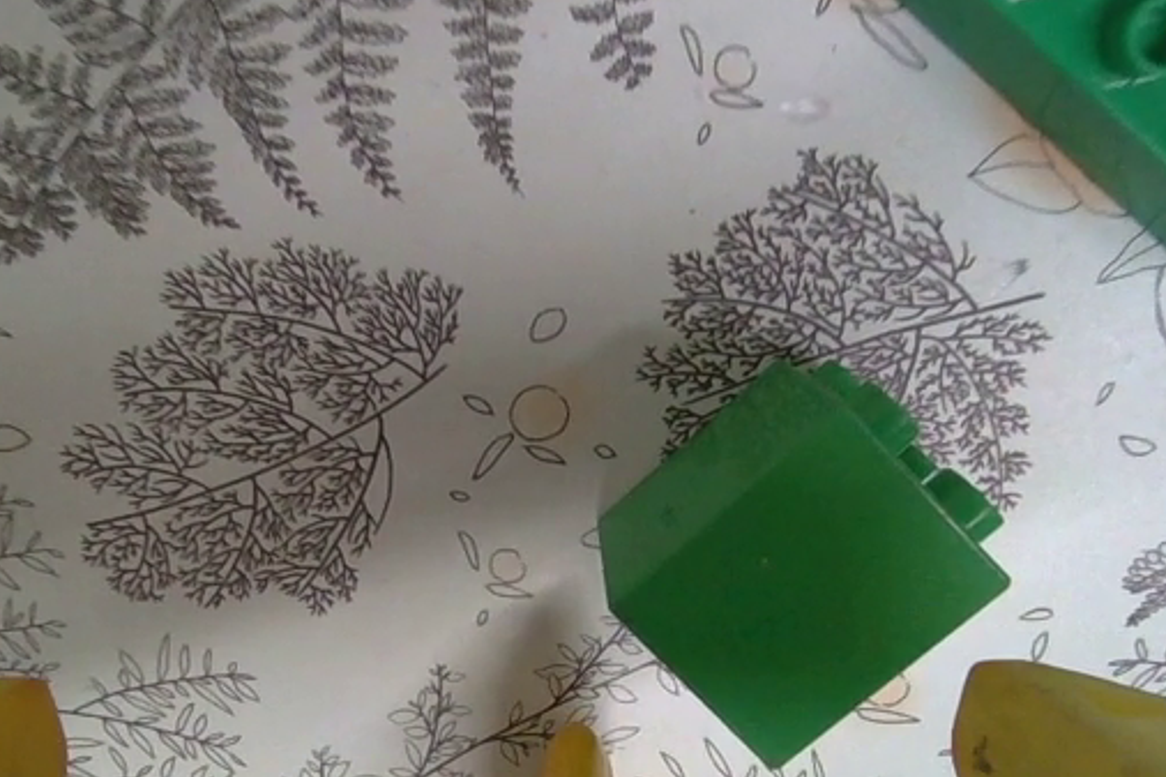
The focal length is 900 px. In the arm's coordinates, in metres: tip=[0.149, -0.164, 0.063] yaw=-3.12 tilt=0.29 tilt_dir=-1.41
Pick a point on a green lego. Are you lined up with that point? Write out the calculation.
Green lego: pixel (803, 559)
Where the gripper would land: (517, 550)
Offset right in the image ~ 0.036 m
Offset up in the image ~ 0.008 m
Image right, in the arm's axes = (cos(yaw), sin(yaw)) = (cos(-3.12), sin(-3.12)) = (-1.000, -0.022)
Image up, in the arm's axes = (-sin(yaw), cos(yaw)) = (0.022, -1.000)
Move = offset right * image right + offset up * image up = 0.036 * (-1.000, -0.022) + 0.008 * (0.022, -1.000) = (-0.036, -0.009) m
Goal = tip + move = (0.149, -0.164) + (-0.036, -0.009) = (0.113, -0.173) m
Length of the move = sqrt((-0.036)**2 + (-0.009)**2) = 0.037 m
Lined up (within 0.02 m)? 0.037 >= 0.02, so no
